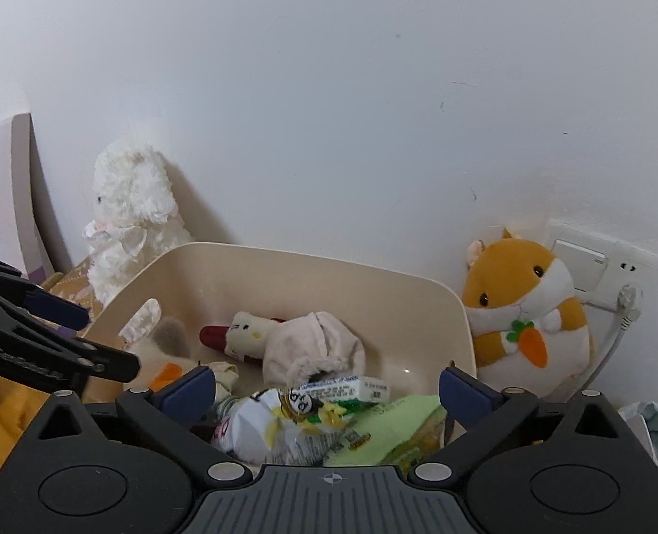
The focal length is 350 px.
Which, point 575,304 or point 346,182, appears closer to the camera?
point 575,304

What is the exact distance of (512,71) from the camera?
0.243 metres

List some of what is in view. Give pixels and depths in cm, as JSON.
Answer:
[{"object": "white cat plush", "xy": [250, 334], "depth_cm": 33.9}, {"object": "plug", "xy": [630, 299], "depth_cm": 29.2}, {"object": "cream plastic bin", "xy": [287, 258], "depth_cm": 32.9}, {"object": "green packet", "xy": [396, 428], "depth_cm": 21.8}, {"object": "small white-blue box", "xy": [348, 389], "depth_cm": 23.5}, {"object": "white snack bag", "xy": [277, 428], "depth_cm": 20.3}]

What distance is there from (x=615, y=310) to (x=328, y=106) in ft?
1.331

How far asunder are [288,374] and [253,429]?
91 mm

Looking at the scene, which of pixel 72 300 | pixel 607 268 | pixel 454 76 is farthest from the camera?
pixel 72 300

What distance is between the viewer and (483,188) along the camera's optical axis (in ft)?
1.021

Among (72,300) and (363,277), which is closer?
(363,277)

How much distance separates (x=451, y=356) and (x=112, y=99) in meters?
0.495

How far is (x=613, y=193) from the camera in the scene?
0.264 m

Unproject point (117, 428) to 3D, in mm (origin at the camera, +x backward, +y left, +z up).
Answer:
(-73, 56, -41)

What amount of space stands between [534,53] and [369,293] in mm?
275

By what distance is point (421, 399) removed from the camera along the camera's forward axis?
0.781 ft

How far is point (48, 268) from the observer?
540 mm

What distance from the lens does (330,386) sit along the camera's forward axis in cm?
23.9

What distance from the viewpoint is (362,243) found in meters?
0.383

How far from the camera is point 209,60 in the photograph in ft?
1.014

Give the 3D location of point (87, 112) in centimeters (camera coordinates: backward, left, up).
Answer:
(-37.8, 34.2, 22.7)
